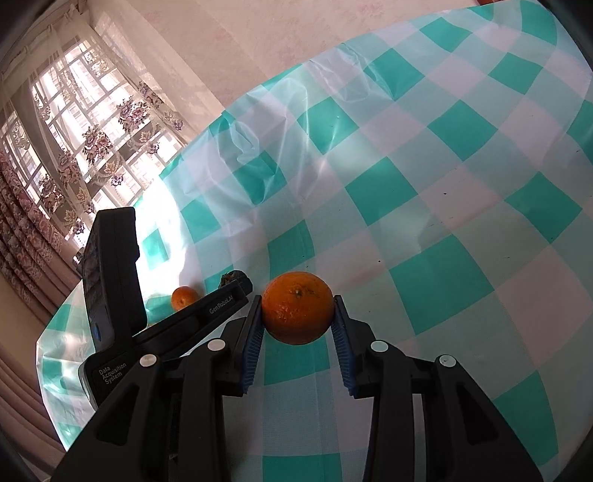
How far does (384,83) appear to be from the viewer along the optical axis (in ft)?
0.688

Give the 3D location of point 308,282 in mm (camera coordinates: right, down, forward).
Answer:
(6, 19, 107)

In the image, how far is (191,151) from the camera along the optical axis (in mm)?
273

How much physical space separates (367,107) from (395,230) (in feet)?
0.515

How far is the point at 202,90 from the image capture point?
62.5 centimetres

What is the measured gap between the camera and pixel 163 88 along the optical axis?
0.731 metres

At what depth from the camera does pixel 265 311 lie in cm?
10.5

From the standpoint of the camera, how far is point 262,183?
0.286m

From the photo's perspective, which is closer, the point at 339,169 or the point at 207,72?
the point at 339,169

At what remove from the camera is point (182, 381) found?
62 mm

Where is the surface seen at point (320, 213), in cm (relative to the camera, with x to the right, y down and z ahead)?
(2.5, -2.9, 24.3)

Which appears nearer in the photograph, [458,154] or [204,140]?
[458,154]

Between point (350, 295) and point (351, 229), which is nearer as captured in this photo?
point (350, 295)

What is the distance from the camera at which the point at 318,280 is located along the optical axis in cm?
11.1

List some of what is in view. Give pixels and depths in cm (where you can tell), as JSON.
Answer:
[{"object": "pink wall", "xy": [281, 32]}, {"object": "loose orange", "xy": [184, 297], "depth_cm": 27.1}]

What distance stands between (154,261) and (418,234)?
37.5cm

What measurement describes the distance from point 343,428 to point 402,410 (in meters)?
0.074

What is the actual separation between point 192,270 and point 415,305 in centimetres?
29.7
